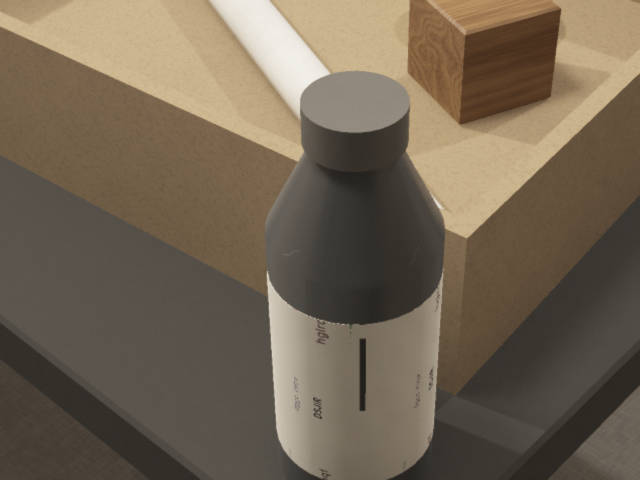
[INFO] the block @ (483, 53) z distance from camera: 55.0 centimetres
[INFO] the bottle @ (355, 289) z distance from camera: 34.3 centimetres
[INFO] pixel (273, 123) z distance from camera: 57.5 centimetres
